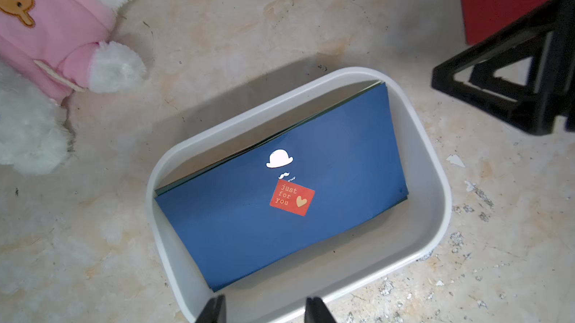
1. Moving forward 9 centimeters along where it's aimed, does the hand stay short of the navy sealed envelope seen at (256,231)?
yes
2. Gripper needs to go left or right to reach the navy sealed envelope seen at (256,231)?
left
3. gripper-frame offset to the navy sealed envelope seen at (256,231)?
left 1.3 centimeters / down 6.2 centimeters / forward 11.7 centimeters
